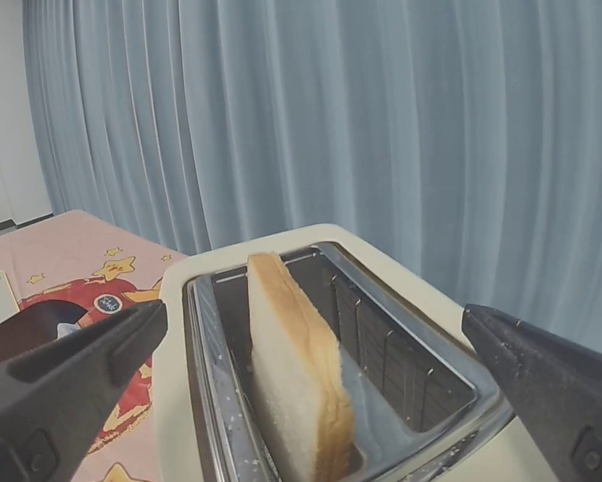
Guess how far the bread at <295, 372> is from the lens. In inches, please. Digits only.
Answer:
3.6
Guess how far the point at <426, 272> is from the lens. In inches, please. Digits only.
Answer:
33.3
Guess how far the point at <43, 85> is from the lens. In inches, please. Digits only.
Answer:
81.5
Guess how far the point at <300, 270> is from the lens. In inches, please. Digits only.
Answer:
7.8
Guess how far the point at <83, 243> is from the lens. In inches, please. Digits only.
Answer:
25.2
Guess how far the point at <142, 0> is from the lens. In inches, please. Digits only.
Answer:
38.4
